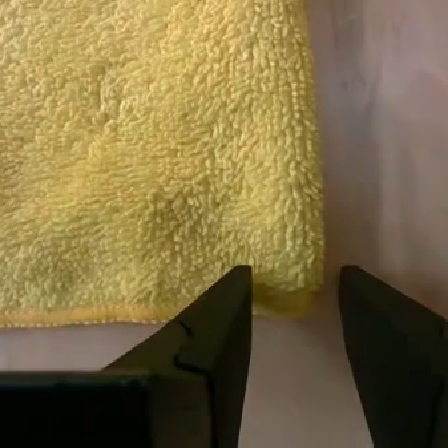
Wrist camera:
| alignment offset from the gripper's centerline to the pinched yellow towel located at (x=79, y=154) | 62 mm to the left, 30 mm up. |
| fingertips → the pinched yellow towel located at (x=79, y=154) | 71 mm. |
